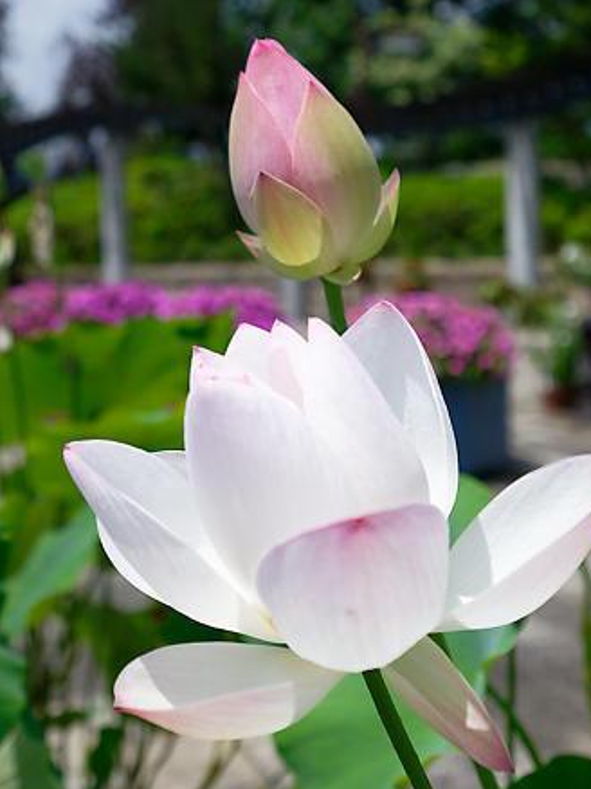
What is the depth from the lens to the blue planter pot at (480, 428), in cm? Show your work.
Opposite edges: (474, 378), (480, 479)
Real size across the line of sight ≈ 37.3 cm
Size in the image = √((480 − 474)² + (479 − 378)²) = 101 px
Focal length ≈ 1080 px
Depth = focal length × real size / size in the image = 1080 × 37.3 / 101 = 398.9 cm
